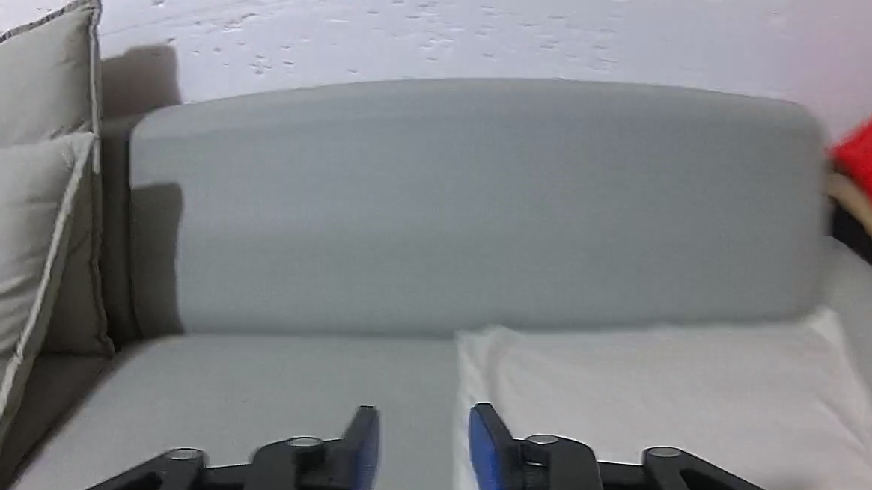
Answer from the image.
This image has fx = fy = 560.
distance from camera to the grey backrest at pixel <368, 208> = 58.2 centimeters.
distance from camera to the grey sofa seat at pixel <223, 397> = 51.6 centimeters.
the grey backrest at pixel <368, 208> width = 26.4 centimeters.
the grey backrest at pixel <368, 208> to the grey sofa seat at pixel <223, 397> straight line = 24.5 centimeters.
